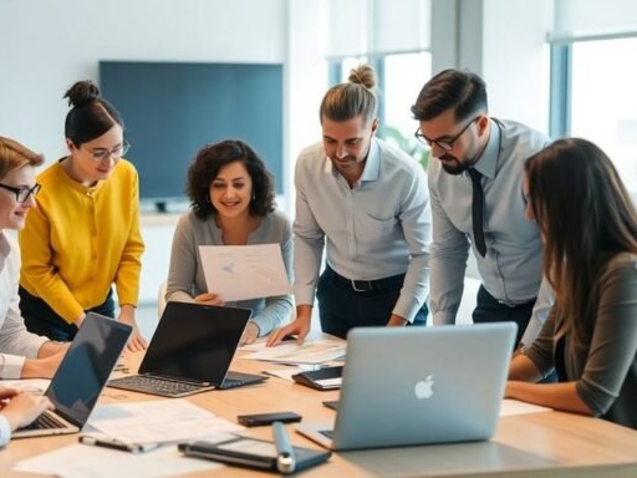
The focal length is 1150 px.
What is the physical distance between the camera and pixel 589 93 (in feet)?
19.3

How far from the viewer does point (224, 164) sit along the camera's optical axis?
3.60 m

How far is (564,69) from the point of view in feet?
19.7

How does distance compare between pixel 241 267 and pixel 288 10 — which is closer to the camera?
pixel 241 267

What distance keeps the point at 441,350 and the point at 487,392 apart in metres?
0.15

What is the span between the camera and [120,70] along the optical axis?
8.13m

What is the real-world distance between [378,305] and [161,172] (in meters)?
4.78

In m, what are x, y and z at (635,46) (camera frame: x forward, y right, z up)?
(5.54, 1.50, 0.91)

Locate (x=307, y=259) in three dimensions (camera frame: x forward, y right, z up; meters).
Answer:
(3.77, -0.03, -0.07)

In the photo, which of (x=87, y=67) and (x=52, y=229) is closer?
(x=52, y=229)

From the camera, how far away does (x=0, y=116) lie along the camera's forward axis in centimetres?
796

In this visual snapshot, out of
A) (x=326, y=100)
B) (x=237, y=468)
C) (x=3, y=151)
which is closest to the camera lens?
(x=237, y=468)

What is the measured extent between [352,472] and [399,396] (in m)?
0.19

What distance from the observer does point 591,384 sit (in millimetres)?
2528

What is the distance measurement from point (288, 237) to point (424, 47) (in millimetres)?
3965

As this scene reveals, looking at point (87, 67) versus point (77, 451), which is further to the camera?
point (87, 67)

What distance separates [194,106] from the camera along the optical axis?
8374mm

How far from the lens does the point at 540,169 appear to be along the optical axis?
258 cm

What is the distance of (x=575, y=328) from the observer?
2625 mm

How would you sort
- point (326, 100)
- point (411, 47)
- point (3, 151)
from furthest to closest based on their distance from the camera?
1. point (411, 47)
2. point (326, 100)
3. point (3, 151)

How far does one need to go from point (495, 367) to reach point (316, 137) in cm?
659

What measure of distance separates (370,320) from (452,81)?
0.98 meters

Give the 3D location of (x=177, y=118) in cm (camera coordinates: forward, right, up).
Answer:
(834, -103, 88)
